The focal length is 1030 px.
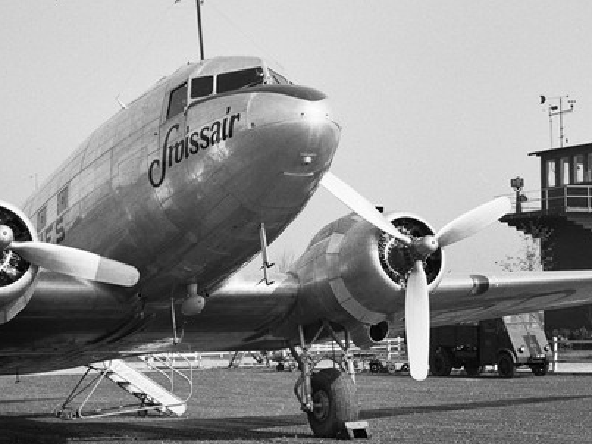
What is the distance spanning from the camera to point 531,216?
5395 cm

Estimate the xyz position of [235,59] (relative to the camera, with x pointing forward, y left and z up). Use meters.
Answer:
(11.46, 0.67, 1.81)

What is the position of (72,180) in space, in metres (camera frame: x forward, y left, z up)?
(13.52, 2.94, 0.55)

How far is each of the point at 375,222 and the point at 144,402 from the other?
8.33 m

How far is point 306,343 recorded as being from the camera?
14.6 metres

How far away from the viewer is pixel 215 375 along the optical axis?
3794cm

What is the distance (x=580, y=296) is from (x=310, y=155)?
8.96m

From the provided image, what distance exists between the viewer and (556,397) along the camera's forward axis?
2069 cm

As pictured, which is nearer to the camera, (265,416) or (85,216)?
(85,216)

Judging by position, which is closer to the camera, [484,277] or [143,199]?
[143,199]

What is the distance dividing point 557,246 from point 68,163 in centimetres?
4388

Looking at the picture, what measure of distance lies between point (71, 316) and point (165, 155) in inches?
98.0

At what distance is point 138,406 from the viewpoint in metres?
18.9

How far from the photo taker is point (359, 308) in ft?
44.0

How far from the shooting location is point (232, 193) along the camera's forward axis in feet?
35.1

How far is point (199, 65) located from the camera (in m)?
11.7

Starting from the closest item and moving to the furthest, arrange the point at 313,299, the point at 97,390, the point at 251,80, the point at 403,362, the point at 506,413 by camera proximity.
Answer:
the point at 251,80 → the point at 313,299 → the point at 506,413 → the point at 97,390 → the point at 403,362

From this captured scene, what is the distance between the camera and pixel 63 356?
15005mm

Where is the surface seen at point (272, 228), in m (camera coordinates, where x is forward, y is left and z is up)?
(11.33, 0.26, -0.07)

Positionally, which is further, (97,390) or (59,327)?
(97,390)

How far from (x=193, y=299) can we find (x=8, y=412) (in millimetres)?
9445

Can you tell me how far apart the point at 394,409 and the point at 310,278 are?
5.05 metres

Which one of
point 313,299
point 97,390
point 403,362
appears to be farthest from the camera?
point 403,362
